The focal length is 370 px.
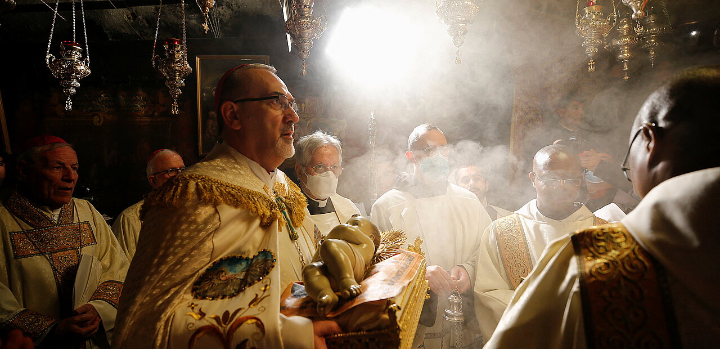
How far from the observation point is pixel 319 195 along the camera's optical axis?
11.5ft

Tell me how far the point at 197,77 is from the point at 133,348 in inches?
207

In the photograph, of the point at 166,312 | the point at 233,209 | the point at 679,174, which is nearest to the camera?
the point at 679,174

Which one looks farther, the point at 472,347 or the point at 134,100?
the point at 134,100

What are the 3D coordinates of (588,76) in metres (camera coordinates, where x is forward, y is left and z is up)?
(5.60, -3.49, 1.50)

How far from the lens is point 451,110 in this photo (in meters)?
6.18

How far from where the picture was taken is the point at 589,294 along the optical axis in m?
1.07

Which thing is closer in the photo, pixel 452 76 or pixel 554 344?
pixel 554 344

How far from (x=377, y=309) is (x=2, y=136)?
7.40 metres

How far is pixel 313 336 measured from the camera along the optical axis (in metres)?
1.36

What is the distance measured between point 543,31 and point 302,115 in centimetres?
397

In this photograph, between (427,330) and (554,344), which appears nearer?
(554,344)

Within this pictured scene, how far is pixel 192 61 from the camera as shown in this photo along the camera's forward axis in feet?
19.3

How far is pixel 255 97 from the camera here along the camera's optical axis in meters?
2.09

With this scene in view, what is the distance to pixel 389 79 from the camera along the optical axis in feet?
20.1

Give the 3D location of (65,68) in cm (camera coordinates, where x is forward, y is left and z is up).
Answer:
(364, 292, 105)

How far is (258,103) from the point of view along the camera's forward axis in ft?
6.84

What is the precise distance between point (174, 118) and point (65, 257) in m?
3.47

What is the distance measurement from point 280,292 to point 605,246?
1337 mm

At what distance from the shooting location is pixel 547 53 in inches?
226

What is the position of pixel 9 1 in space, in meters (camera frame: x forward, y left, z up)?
(1.52, 1.45, 0.72)

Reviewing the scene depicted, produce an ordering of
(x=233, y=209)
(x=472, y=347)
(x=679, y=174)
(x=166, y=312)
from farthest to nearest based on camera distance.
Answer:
(x=472, y=347)
(x=233, y=209)
(x=166, y=312)
(x=679, y=174)

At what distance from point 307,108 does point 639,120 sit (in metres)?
5.23
